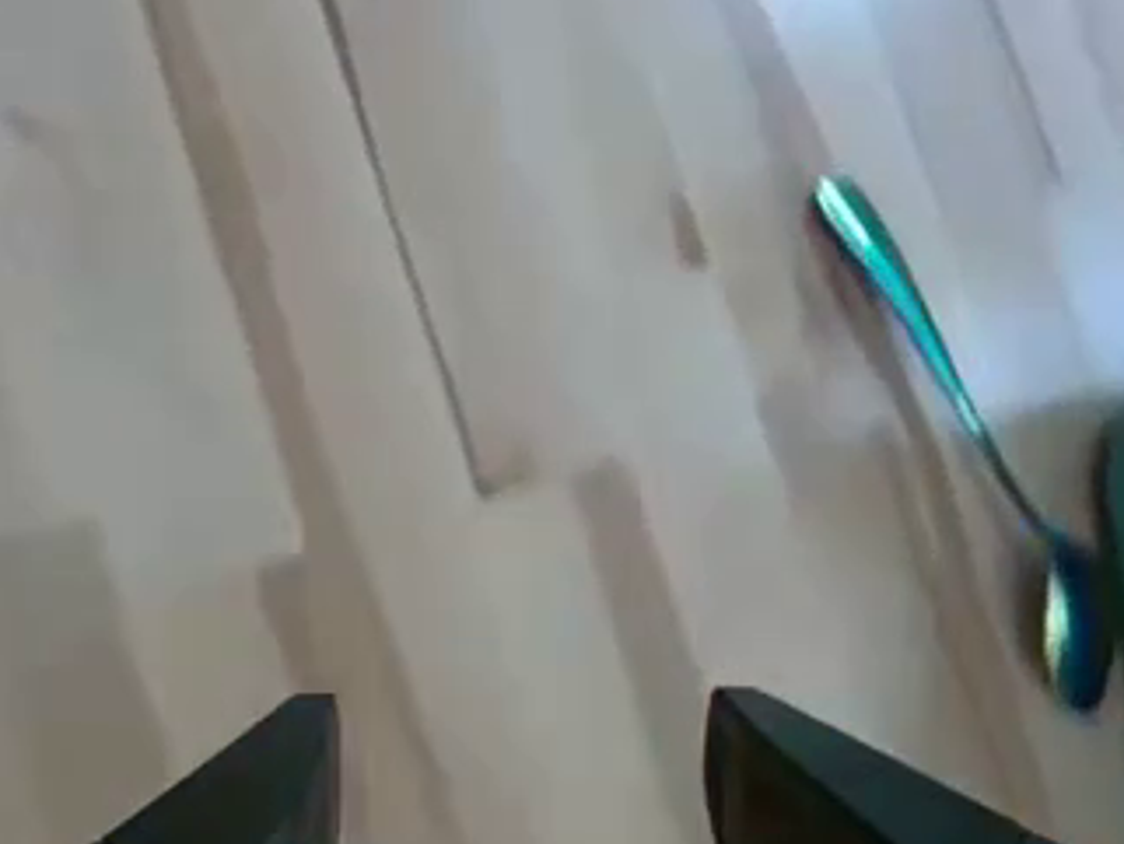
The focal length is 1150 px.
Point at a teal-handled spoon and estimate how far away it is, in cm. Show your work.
Position in the image: (1069, 625)
Endpoints: (863, 194), (1105, 688)
Size in pixels = √((1105 - 863)² + (688 - 194)²) = 550 px
Real size ≈ 16.1 cm
Distance from the camera = focal length · real size / size in pixels = 1150 · 16.1 / 550 = 33.7 cm
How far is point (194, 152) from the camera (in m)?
0.262
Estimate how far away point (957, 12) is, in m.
0.359
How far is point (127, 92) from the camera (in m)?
0.258
